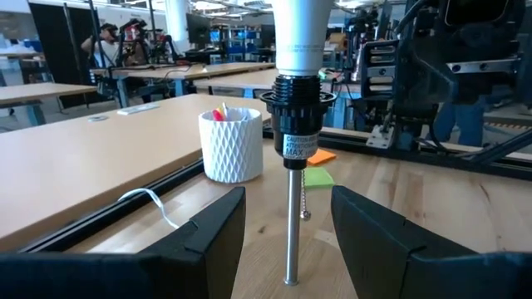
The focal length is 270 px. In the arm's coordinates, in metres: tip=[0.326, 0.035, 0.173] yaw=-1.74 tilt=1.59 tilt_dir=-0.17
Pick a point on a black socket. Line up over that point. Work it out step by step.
Black socket: pixel (298, 120)
Where the gripper would land: below the image
Error right in the image ≈ 0.011 m
Error up in the image ≈ 0.085 m
Image right, in the arm's axes = (cos(yaw), sin(yaw)) = (cos(-1.74), sin(-1.74)) = (-0.168, -0.986)
Image up, in the arm's axes = (-sin(yaw), cos(yaw)) = (0.986, -0.168)
Move = error right × image right + error up × image up = 0.011 × (-0.168, -0.986) + 0.085 × (0.986, -0.168) = (0.082, -0.025) m
Goal = tip + move = (0.326, 0.035) + (0.082, -0.025) = (0.408, 0.010) m
Length of the move = √(0.082² + (-0.025)²) = 0.086 m
Lined up before the move (within 0.02 m)? 0.086 ≥ 0.02, so no
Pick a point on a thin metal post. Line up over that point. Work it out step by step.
Thin metal post: pixel (291, 224)
Where the gripper would land: below the image
Error right in the image ≈ 0.011 m
Error up in the image ≈ 0.103 m
Image right, in the arm's axes = (cos(yaw), sin(yaw)) = (cos(-1.74), sin(-1.74)) = (-0.168, -0.986)
Image up, in the arm's axes = (-sin(yaw), cos(yaw)) = (0.986, -0.168)
Move = error right × image right + error up × image up = 0.011 × (-0.168, -0.986) + 0.103 × (0.986, -0.168) = (0.100, -0.028) m
Goal = tip + move = (0.326, 0.035) + (0.100, -0.028) = (0.426, 0.007) m
Length of the move = √(0.100² + (-0.028)²) = 0.104 m
Lined up before the move (within 0.02 m)? 0.104 ≥ 0.02, so no
